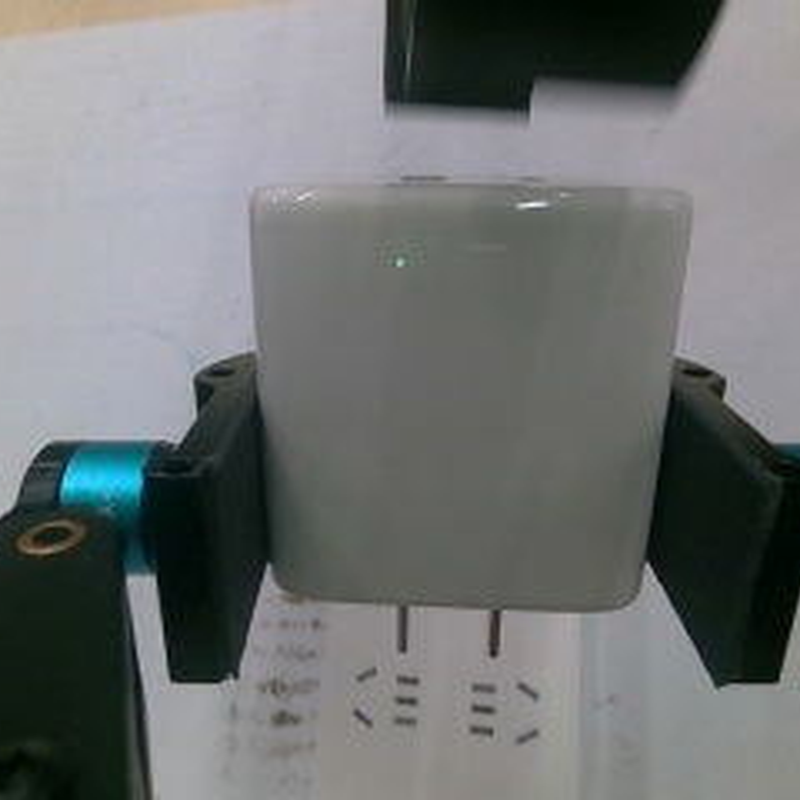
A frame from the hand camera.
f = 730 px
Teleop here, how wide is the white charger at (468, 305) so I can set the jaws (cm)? 5.0 cm
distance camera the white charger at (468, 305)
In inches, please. 3.4 in
